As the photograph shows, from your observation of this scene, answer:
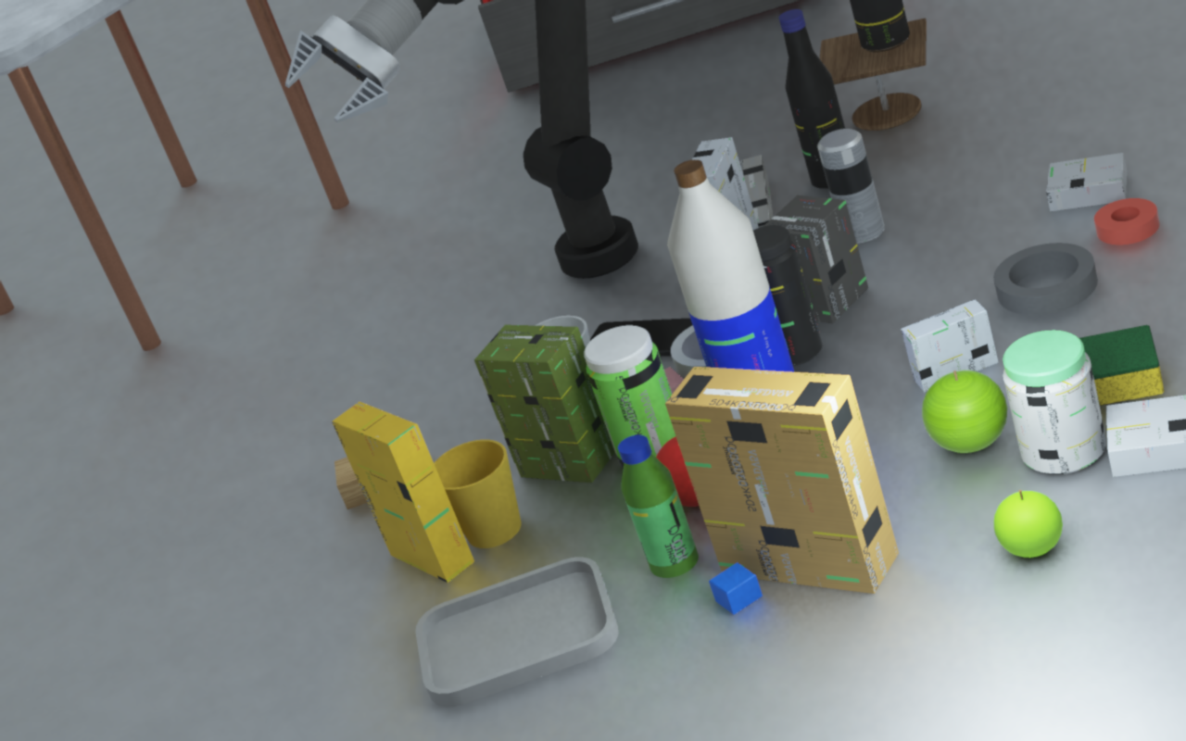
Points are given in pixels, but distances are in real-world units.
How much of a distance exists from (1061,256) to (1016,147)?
317 mm

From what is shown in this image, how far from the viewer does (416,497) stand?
6.595 ft

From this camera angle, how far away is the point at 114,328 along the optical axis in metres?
2.833

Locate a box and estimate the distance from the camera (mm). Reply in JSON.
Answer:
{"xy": [403, 490], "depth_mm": 2010}

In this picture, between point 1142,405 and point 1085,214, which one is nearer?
point 1142,405

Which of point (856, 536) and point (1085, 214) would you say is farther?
point (1085, 214)

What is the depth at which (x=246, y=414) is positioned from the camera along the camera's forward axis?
2.500 metres

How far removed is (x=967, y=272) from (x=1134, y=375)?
349 mm

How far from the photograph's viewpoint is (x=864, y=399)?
6.948ft

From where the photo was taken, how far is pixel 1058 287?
2143mm

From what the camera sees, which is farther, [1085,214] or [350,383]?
[350,383]

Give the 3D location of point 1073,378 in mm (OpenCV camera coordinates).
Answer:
(449, 7, 1856)

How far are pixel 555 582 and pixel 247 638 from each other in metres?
0.342

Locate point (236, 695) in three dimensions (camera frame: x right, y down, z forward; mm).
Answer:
(-361, 329, 2009)

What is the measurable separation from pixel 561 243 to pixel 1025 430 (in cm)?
83.3

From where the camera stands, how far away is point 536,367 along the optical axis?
207.1cm

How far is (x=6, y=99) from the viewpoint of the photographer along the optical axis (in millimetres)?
3866

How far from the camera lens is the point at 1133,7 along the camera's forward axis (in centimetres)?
271.9
